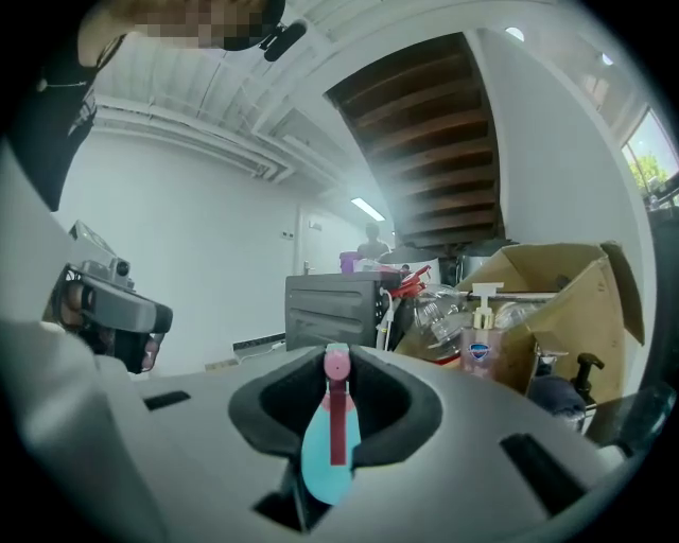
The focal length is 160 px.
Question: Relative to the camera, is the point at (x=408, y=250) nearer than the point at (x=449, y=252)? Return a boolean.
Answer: true

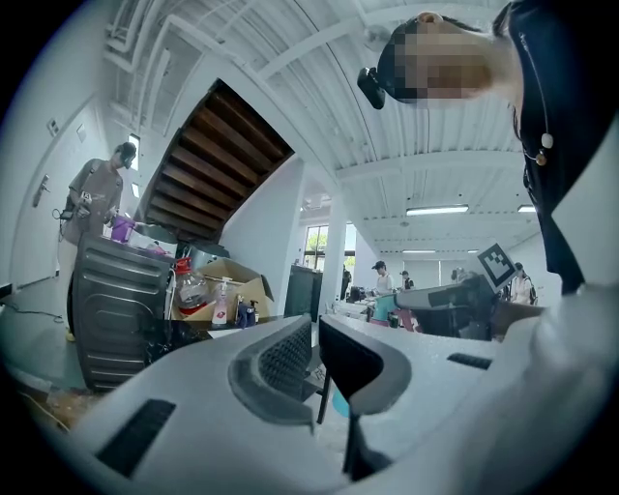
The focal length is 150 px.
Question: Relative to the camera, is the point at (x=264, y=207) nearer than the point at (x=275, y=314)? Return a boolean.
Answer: false

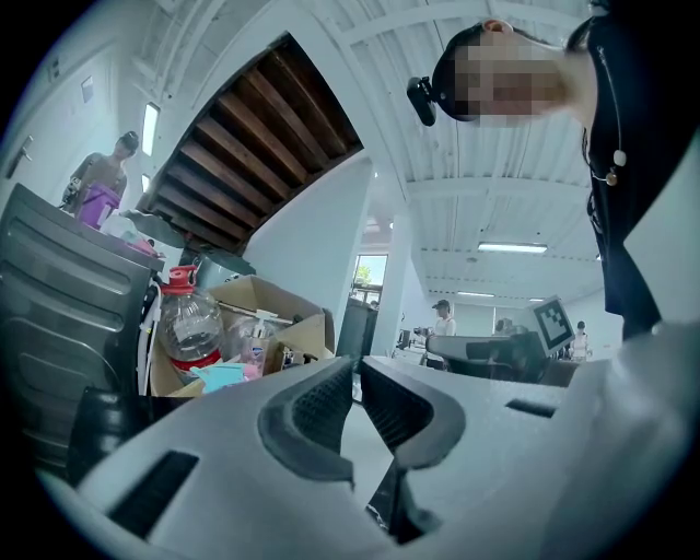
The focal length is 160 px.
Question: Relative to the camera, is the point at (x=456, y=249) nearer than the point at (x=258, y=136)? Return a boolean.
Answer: false

